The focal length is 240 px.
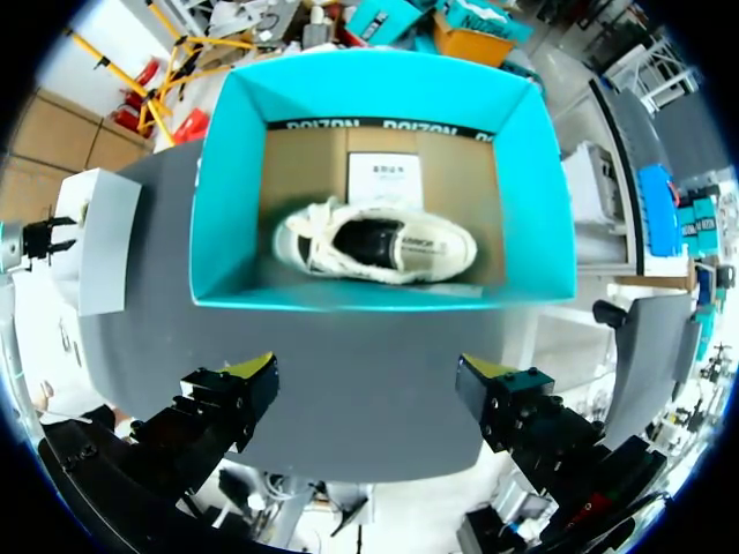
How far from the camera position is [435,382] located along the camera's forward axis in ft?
1.152

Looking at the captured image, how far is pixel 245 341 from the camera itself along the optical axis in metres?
0.347

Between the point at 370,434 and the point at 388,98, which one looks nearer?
the point at 388,98

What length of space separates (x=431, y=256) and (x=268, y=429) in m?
0.404

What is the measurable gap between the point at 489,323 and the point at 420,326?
0.114 meters

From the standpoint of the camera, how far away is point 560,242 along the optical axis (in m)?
0.217

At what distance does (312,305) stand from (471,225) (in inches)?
10.59

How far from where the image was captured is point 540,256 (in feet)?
0.844

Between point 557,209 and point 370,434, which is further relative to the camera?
point 370,434

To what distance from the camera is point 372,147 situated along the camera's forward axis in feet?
1.123

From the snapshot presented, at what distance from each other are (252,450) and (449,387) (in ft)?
1.309

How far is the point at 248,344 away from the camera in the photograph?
0.347 metres

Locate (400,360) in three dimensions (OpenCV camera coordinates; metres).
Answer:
(0.046, 0.130, 0.350)

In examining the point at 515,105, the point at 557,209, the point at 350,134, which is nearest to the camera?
the point at 557,209

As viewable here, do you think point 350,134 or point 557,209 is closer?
point 557,209

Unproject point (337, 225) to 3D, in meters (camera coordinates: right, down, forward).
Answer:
(-0.035, -0.053, 0.264)

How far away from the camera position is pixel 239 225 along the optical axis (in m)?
0.284

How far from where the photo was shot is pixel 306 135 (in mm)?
338

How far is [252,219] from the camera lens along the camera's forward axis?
321 mm

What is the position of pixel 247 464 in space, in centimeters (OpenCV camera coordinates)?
(-25.7, 40.2, 34.9)

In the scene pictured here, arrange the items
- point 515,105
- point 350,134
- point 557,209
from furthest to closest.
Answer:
1. point 350,134
2. point 515,105
3. point 557,209

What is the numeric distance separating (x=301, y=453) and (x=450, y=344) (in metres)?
0.334

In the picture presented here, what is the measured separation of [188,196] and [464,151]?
0.492 meters
